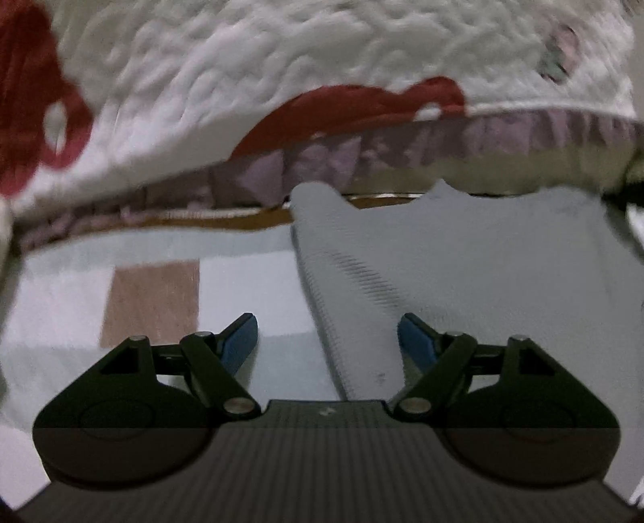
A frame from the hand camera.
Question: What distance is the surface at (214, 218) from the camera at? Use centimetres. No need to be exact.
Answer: 24 centimeters.

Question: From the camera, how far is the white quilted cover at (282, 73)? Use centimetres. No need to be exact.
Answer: 17 centimeters.

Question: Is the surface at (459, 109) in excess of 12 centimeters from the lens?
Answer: Yes.

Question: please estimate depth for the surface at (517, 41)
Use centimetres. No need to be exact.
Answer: 16 centimeters.

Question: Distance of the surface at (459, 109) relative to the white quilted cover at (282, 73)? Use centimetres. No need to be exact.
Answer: 14 centimeters.

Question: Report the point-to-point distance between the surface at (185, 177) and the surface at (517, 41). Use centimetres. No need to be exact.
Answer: 29 centimeters.

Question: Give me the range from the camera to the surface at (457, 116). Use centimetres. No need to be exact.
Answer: 21 centimeters.

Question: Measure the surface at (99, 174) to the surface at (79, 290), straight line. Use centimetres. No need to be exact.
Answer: 9 centimeters.

